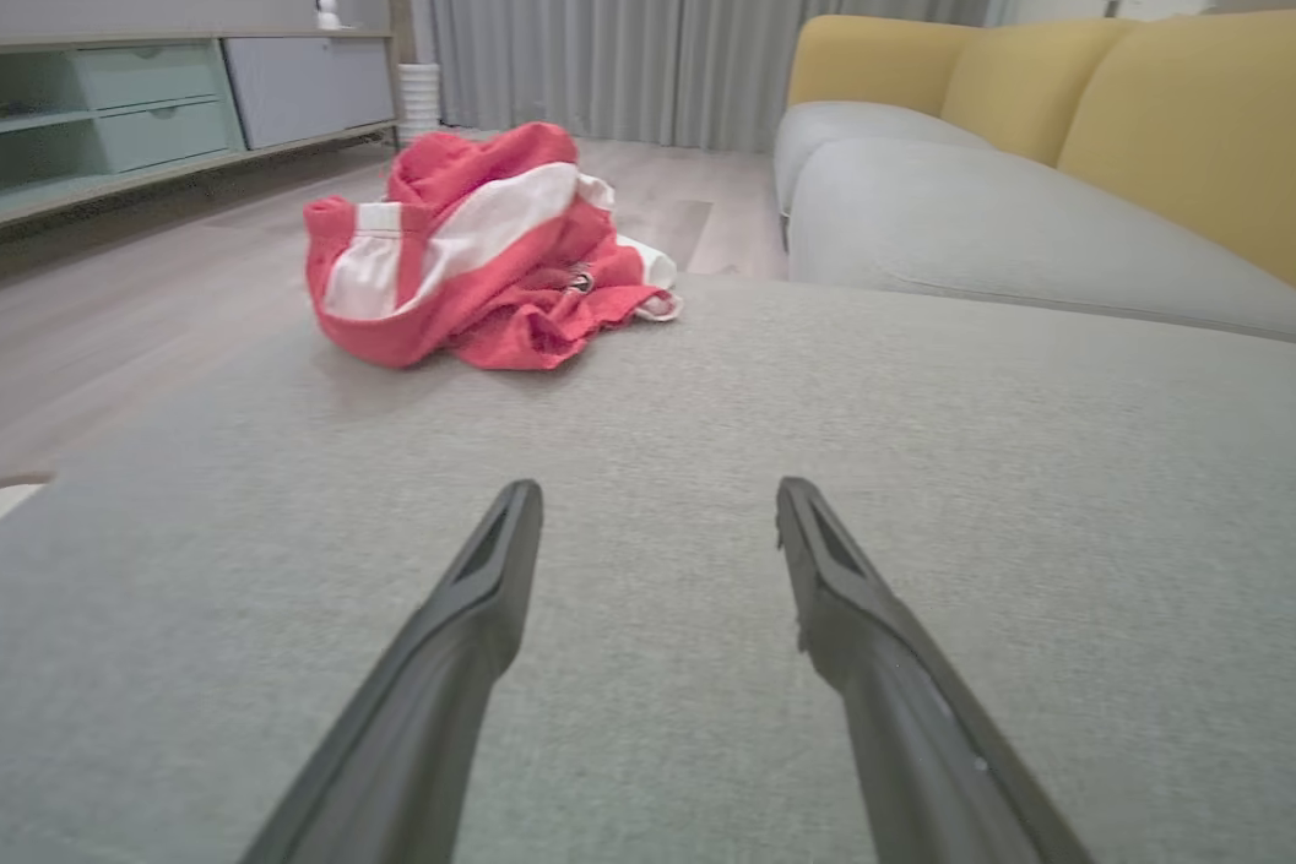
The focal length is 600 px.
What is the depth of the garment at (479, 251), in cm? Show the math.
Actual size ≈ 19.0 cm
Endpoints: (307, 270), (620, 237)
Size in the image = sqrt((620 - 307)^2 + (270 - 237)^2) = 315 px
Depth = focal length * actual size / size in the image = 600 * 19.0 / 315 = 36.2 cm
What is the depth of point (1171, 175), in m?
1.022
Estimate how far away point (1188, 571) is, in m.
0.220
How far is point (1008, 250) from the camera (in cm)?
67.6
